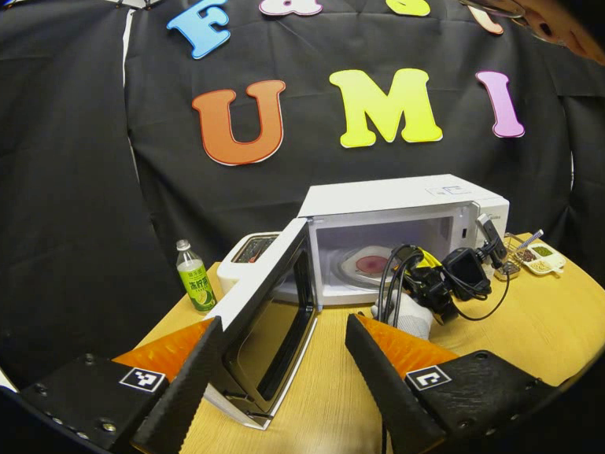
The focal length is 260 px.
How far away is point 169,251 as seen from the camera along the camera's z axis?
82.1 cm

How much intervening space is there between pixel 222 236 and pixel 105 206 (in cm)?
40.9

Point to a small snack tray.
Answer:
[541,256]

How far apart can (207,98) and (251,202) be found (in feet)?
1.337

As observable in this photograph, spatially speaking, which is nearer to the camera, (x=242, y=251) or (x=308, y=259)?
(x=308, y=259)

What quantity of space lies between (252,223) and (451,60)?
948 mm

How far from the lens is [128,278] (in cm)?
69.0

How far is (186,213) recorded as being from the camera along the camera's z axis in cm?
77.1

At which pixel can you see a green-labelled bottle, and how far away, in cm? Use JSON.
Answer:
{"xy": [195, 279], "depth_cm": 47.9}

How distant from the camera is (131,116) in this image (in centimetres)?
65.6

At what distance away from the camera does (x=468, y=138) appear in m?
0.650

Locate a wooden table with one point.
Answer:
(544, 324)

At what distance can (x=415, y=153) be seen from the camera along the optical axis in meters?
0.699

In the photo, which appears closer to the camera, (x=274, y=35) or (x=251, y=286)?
(x=251, y=286)

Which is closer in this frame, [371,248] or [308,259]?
[308,259]

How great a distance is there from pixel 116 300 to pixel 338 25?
128.2cm

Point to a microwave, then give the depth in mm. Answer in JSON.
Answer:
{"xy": [411, 202], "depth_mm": 405}

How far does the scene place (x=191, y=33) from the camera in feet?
1.844

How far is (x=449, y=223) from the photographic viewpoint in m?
0.400

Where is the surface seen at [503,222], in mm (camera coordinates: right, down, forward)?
(367, -1, 352)

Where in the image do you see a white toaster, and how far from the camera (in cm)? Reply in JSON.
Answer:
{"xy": [247, 252], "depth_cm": 48.2}

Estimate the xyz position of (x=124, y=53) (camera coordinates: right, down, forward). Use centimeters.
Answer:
(-69.2, -75.4, 55.9)
